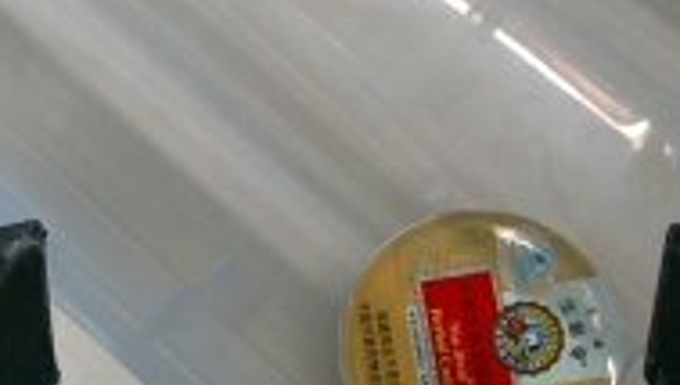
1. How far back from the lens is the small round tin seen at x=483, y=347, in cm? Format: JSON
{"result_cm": 19.5}
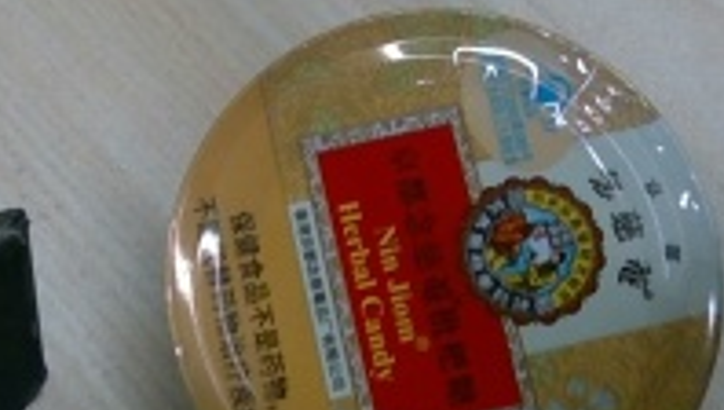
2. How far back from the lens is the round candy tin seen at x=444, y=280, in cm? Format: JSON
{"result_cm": 9.9}
